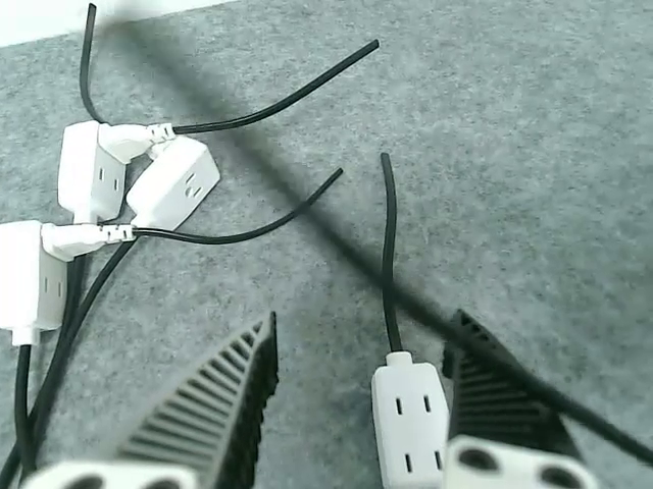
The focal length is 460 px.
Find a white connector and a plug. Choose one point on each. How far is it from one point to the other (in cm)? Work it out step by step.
White connector: at (96, 150), depth ~ 24.4 cm
Plug: at (182, 173), depth ~ 24.1 cm
Difference across the image ~ 4.8 cm
Depth difference = 24.4 - 24.1 = 0.3 cm
Total distance = sqrt(difference across the image**2 + depth difference**2) = sqrt(4.8**2 + 0.3**2) = 4.8 cm
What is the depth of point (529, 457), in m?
0.074
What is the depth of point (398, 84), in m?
0.316
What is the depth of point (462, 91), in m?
0.313
